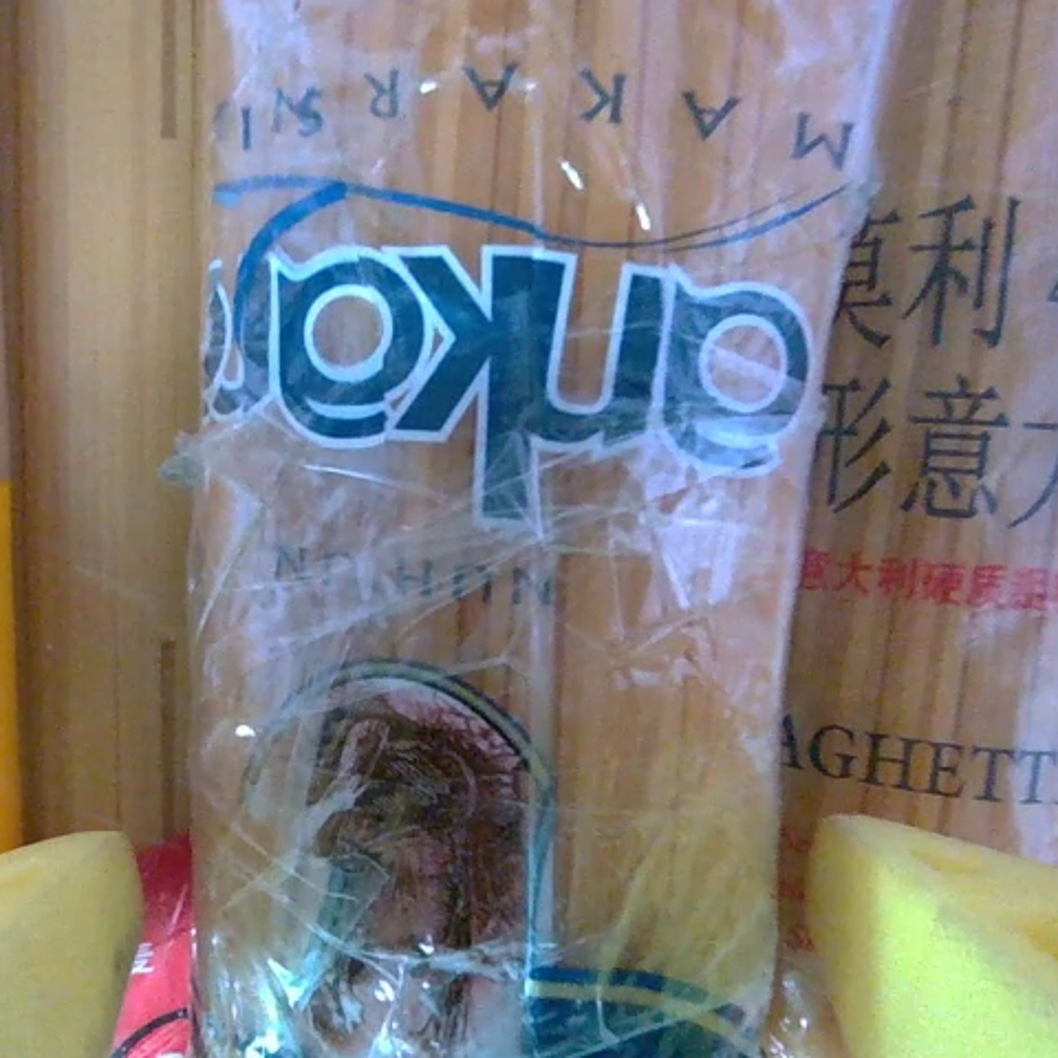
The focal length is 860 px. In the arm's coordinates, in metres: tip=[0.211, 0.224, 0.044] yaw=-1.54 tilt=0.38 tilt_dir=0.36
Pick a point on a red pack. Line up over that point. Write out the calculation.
Red pack: at (155, 1019)
Spot straight below the gripper: (474, 866)
Offset right in the image ≈ -0.042 m
Offset up in the image ≈ -0.025 m
Image right, in the arm's axes = (cos(yaw), sin(yaw)) = (cos(-1.54), sin(-1.54)) = (0.031, -1.000)
Image up, in the arm's axes = (-sin(yaw), cos(yaw)) = (1.000, 0.031)
Move = offset right · image right + offset up · image up = -0.042 · (0.031, -1.000) + (-0.025) · (1.000, 0.031) = (-0.026, 0.041) m
Goal = tip + move = (0.211, 0.224) + (-0.026, 0.041) = (0.185, 0.265) m
Length of the move = √((-0.026)² + 0.041²) = 0.049 m
Lined up before the move (within 0.02 m)? 0.049 ≥ 0.02, so no
